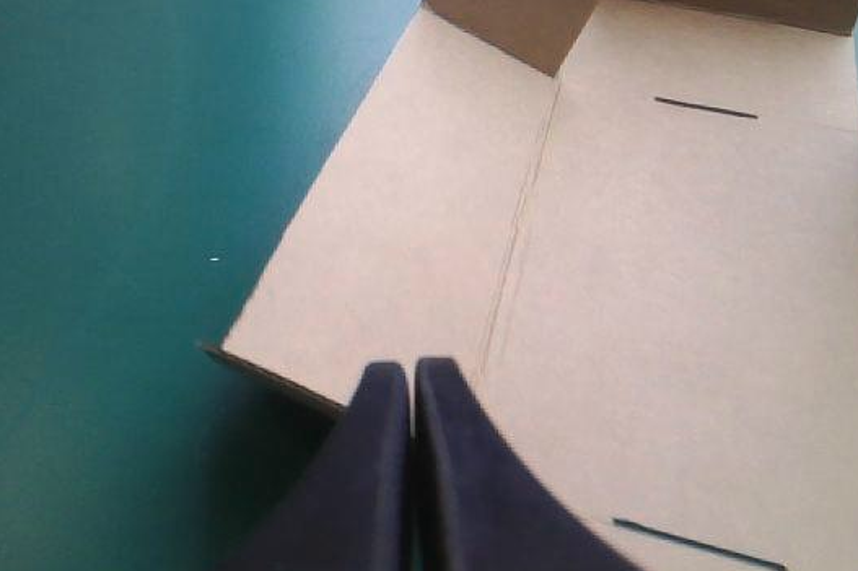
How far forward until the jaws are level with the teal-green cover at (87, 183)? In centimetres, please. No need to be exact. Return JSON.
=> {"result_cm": 31}
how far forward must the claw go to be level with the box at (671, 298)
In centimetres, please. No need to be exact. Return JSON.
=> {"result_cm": 20}
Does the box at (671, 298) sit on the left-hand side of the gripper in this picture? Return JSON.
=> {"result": false}
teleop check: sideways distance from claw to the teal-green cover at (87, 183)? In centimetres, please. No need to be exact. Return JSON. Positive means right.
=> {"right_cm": -17}
